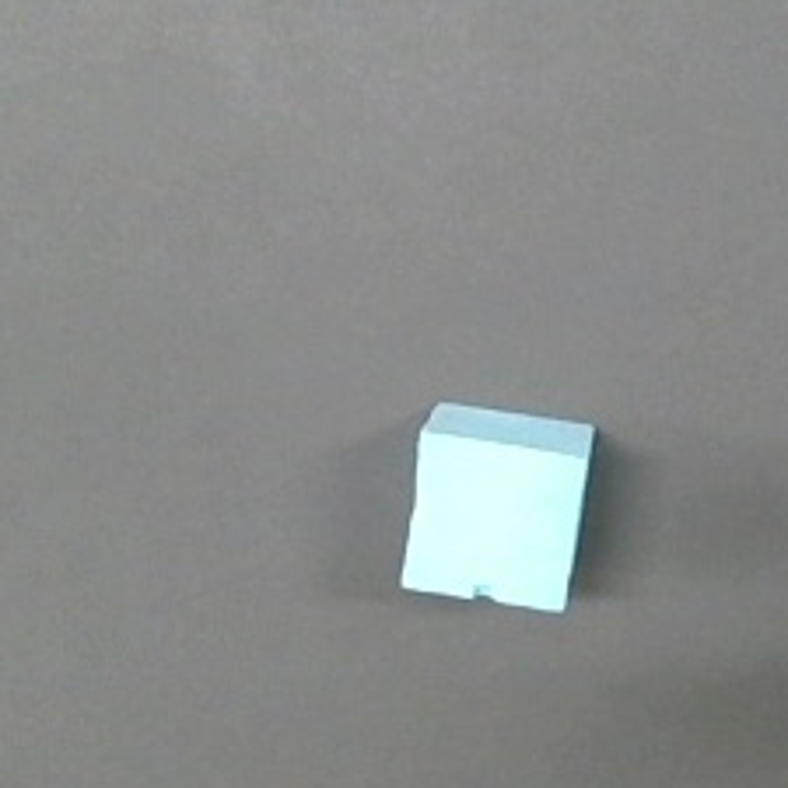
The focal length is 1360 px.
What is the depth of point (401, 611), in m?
0.560
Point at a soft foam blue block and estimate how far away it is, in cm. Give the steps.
Location: (499, 478)
Edges: (417, 495), (580, 519)
Apparent size = sqrt((580 - 417)^2 + (519 - 495)^2) = 165 px
Actual size: about 6.0 cm
Depth = focal length * actual size / apparent size = 1360 * 6.0 / 165 = 49.5 cm
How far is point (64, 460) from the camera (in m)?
0.546
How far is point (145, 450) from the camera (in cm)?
54.4
